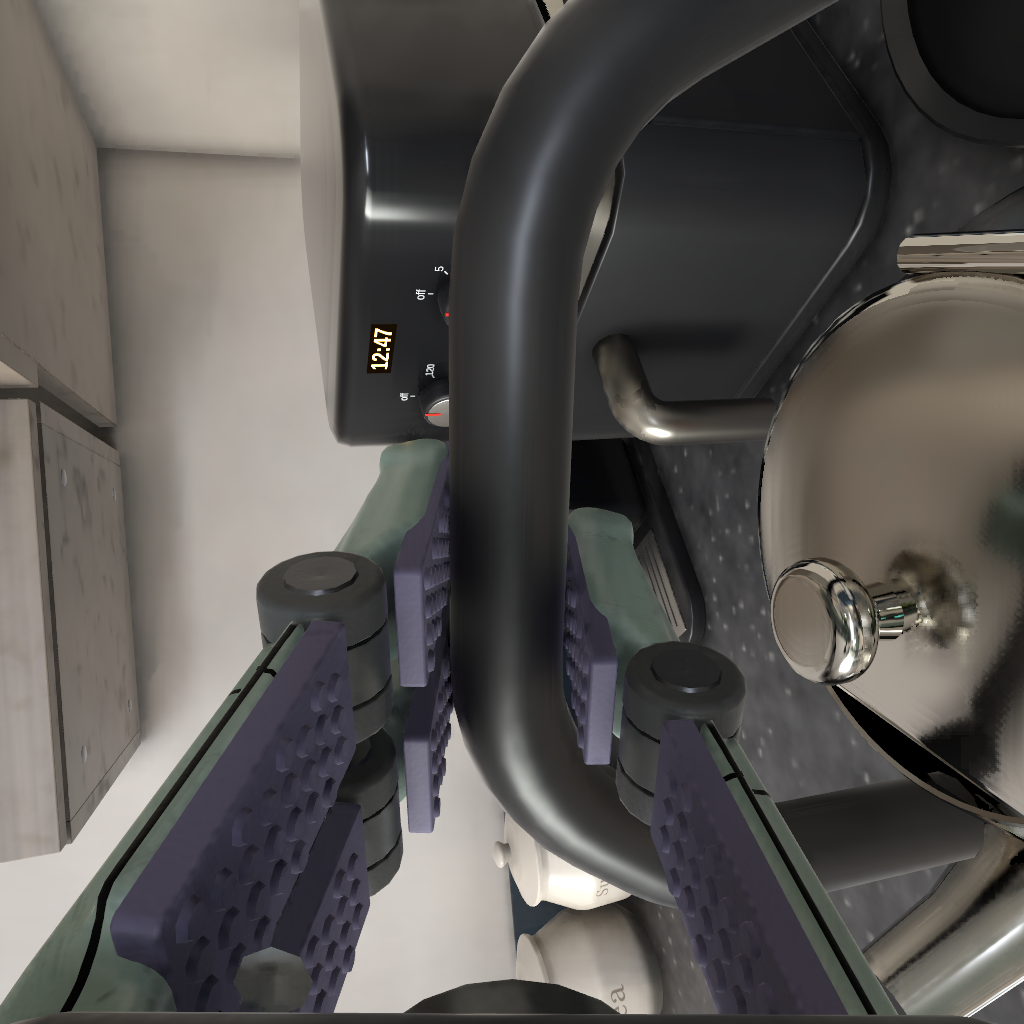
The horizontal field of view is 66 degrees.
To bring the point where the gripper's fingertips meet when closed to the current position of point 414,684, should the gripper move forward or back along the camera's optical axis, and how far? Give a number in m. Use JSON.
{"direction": "back", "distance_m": 0.030}

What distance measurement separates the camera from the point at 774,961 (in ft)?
0.208

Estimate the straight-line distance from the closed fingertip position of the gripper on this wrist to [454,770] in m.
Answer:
0.850

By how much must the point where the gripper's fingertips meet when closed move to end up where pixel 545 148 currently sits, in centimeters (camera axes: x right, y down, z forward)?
(0.5, -6.1, -3.2)

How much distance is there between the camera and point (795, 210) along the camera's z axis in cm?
41.7

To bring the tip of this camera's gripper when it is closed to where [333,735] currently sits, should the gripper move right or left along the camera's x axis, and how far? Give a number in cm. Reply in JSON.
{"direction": "left", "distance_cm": 1.8}

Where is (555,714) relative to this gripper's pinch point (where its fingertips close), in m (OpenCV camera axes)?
(0.008, 0.018, -0.005)

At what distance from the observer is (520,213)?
10.1 cm

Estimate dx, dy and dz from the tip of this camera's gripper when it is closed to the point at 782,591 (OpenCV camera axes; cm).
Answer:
(5.3, 0.1, 2.0)

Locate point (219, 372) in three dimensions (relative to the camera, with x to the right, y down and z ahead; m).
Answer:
(-0.327, -0.156, 0.872)

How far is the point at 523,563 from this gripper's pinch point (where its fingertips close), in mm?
18

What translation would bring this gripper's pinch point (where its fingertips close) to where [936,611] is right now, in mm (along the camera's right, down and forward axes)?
(76, 3, 7)

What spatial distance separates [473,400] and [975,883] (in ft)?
0.580

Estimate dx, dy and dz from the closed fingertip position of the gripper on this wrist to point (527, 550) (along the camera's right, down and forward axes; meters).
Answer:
(0.003, -0.009, -0.017)

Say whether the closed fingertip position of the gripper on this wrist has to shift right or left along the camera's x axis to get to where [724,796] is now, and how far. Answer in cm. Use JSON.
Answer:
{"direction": "right", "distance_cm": 2.2}

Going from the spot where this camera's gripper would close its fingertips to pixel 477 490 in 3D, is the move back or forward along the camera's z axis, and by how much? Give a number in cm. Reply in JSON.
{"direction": "back", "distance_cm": 1.9}

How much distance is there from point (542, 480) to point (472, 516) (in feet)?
0.038

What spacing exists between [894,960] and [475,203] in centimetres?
19.5

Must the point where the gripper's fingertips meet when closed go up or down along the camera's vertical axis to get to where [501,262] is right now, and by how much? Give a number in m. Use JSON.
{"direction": "up", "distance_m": 0.048}

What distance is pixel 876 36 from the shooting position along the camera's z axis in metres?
0.434
